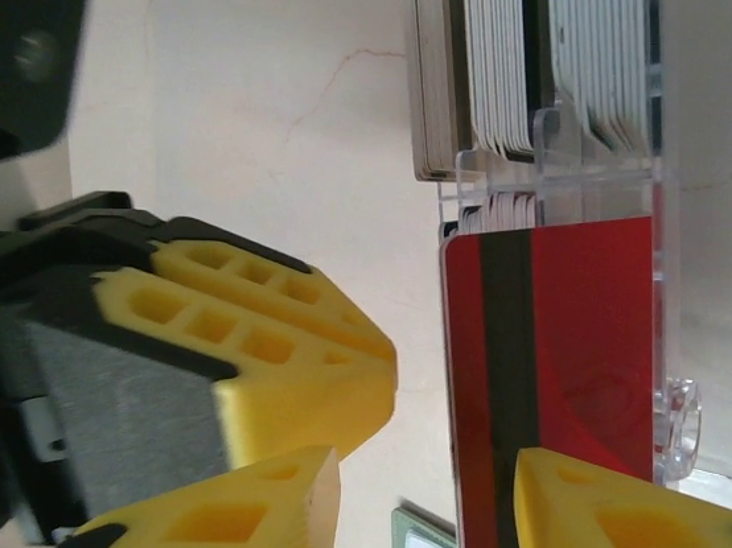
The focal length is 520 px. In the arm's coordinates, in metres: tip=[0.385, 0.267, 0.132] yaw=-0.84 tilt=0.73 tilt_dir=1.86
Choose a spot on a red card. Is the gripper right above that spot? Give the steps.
Red card: pixel (580, 350)
Going straight down, the gripper lands at: (634, 335)
Gap right in the image: about 0.021 m (measured parallel to the ground, though from here the point appears left of the landing spot)
Gap up in the image: about 0.024 m (measured parallel to the ground, though from here the point appears below the landing spot)
Image right, in the arm's axes = (cos(yaw), sin(yaw)) = (cos(-0.84), sin(-0.84)) = (0.667, -0.745)
Image up, in the arm's axes = (-sin(yaw), cos(yaw)) = (0.745, 0.667)
Move = gap right * image right + gap up * image up = 0.021 * (0.667, -0.745) + 0.024 * (0.745, 0.667) = (0.032, 0.000) m
Goal = tip + move = (0.385, 0.267) + (0.032, 0.000) = (0.417, 0.267) m
Distance to move = sqrt(0.032^2 + 0.000^2) = 0.032 m
Lined up (within 0.02 m)? 0.032 >= 0.02, so no
